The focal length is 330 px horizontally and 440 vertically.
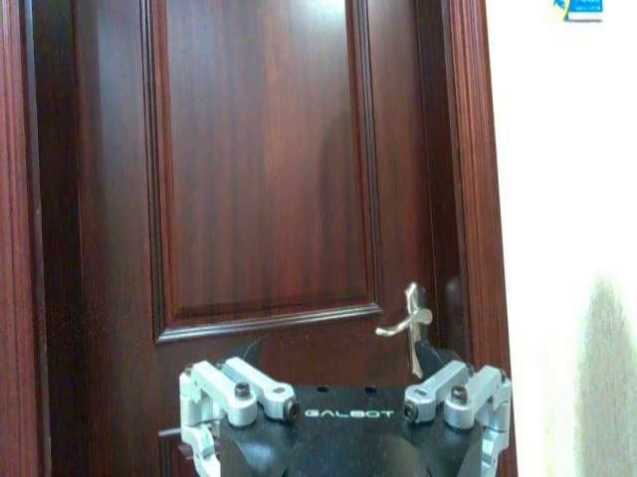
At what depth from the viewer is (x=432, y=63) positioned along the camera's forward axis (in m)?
0.643

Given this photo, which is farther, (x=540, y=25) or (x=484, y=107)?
(x=540, y=25)

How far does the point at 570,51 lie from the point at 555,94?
0.253 feet

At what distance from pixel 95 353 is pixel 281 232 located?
0.361 metres

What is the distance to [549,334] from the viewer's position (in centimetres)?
60.2

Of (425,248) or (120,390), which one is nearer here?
(120,390)

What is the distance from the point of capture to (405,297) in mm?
658

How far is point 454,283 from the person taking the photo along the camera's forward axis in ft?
1.982

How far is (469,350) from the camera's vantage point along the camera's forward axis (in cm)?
57.2

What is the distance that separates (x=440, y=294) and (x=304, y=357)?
0.284 metres

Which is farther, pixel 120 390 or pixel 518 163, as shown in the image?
pixel 518 163

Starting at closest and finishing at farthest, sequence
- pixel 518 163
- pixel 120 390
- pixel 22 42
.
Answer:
1. pixel 22 42
2. pixel 120 390
3. pixel 518 163

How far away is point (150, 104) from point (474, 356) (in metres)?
0.678

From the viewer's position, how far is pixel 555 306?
1.991 ft

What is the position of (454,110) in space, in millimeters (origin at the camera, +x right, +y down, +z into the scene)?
(237, -178, 591)

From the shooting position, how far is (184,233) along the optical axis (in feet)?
1.965

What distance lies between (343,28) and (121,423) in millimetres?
702

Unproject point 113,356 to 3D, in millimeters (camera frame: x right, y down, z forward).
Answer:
(-371, 154, 566)

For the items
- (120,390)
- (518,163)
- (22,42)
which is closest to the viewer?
(22,42)

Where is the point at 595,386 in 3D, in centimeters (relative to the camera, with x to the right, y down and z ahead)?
(51.4, 20.8, 61.2)

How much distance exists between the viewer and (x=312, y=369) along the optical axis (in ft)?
2.047

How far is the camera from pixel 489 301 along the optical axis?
56.3 cm

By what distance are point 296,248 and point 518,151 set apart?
0.443 metres
